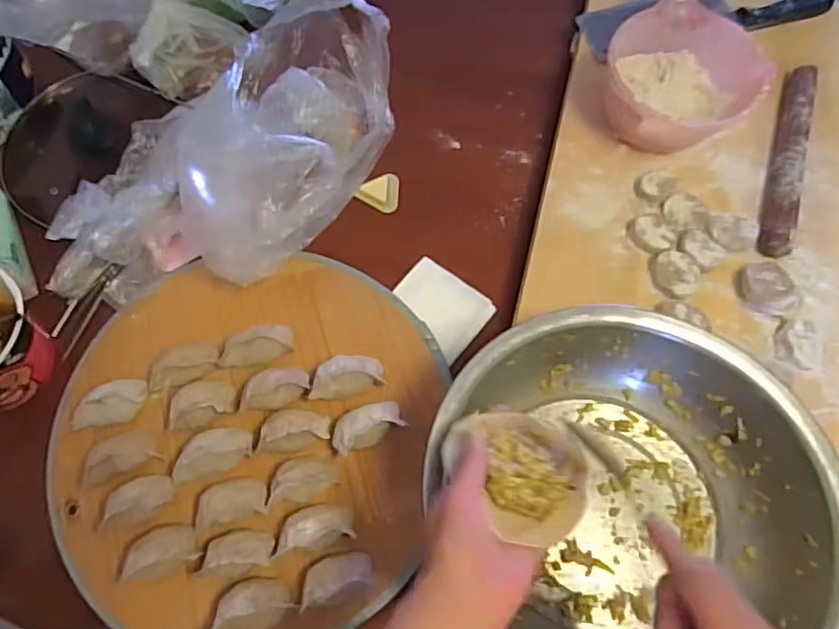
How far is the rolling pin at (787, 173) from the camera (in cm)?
63.8
